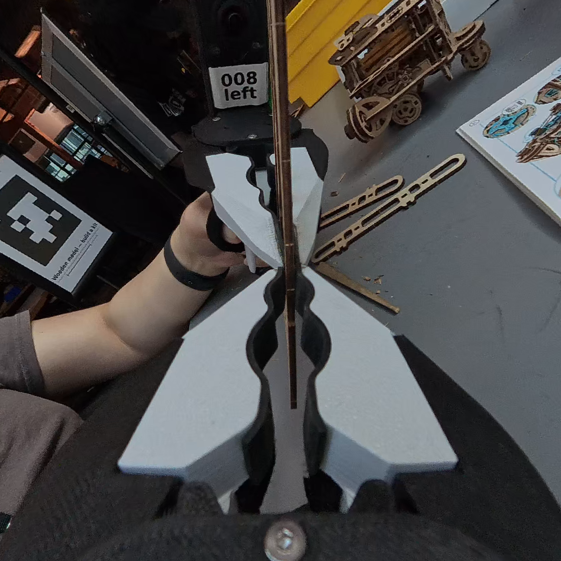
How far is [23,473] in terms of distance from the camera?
282 millimetres

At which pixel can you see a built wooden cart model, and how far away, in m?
(407, 63), 0.306 m

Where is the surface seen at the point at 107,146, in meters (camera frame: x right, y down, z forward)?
(-0.476, -0.366, 1.013)

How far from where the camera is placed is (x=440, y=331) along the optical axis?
168 millimetres

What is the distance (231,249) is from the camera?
0.825 feet

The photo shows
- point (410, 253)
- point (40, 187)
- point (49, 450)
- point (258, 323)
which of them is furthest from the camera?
point (40, 187)

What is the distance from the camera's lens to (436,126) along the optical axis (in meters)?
0.29

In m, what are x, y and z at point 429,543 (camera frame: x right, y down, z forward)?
(0.022, 0.038, 0.047)

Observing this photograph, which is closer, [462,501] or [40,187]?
[462,501]

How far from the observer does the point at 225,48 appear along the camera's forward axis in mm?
227

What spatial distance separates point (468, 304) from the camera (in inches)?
6.59

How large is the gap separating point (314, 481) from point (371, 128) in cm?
27.9

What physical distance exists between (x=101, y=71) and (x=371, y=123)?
62.8cm

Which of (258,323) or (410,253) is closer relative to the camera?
(258,323)

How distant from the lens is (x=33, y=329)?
407mm

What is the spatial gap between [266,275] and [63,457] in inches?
3.06

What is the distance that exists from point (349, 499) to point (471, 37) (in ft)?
1.10

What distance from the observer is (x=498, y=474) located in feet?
0.19
